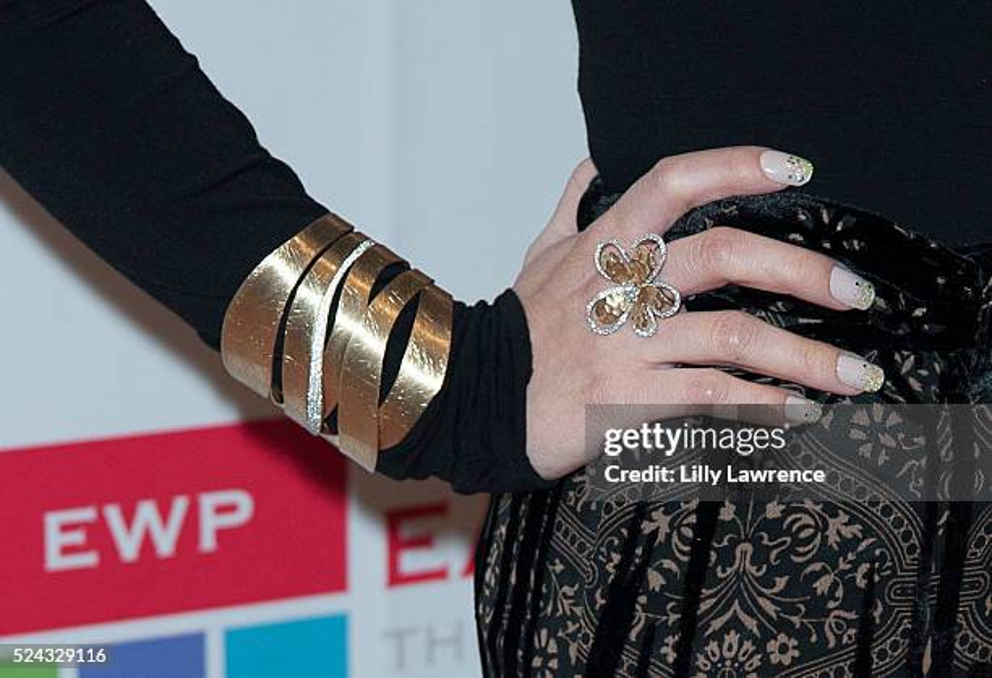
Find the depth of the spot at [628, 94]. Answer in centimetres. about 73.2 cm
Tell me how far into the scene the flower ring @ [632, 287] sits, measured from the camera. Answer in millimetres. about 727 mm
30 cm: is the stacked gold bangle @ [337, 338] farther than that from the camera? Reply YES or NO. YES
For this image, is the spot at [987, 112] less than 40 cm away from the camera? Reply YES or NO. NO
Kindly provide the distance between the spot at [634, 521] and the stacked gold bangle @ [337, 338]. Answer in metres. about 0.115 m
